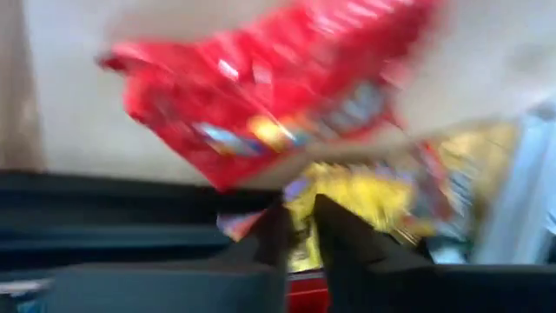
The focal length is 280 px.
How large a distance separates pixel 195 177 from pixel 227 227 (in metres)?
0.03

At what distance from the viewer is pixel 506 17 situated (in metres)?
0.09

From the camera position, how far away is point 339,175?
11.7cm

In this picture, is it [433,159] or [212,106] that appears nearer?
[212,106]

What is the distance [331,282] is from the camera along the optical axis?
84 millimetres

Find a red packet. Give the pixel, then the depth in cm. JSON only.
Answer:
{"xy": [278, 83], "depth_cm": 7.4}

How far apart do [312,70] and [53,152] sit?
0.316 ft

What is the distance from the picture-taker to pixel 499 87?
4.65 inches

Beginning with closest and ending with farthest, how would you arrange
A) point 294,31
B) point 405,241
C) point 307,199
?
point 294,31, point 307,199, point 405,241

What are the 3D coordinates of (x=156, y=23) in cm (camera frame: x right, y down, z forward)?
(-3.2, -3.5, 7.2)

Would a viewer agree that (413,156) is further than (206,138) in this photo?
Yes

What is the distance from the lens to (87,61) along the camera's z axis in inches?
3.05

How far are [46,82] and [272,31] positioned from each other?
2.65 inches

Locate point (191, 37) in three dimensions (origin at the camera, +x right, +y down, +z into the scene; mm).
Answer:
(-24, -33, 76)

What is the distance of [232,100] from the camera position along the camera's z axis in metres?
0.08

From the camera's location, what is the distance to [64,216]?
0.344ft

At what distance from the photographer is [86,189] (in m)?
0.11

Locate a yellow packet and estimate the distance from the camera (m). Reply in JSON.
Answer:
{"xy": [365, 196], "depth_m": 0.119}

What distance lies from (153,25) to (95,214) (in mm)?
78
